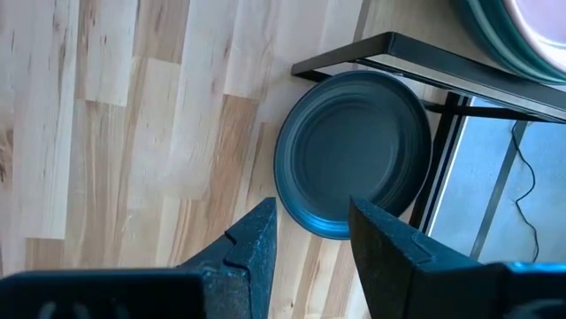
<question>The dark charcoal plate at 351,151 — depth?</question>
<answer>I'd say 34.7 centimeters.</answer>
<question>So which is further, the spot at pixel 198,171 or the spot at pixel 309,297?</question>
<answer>It's the spot at pixel 309,297.</answer>
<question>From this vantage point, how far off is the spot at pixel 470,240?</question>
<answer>It's 164.9 centimeters away.</answer>
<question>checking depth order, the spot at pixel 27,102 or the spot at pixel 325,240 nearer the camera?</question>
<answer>The spot at pixel 27,102, I think.</answer>
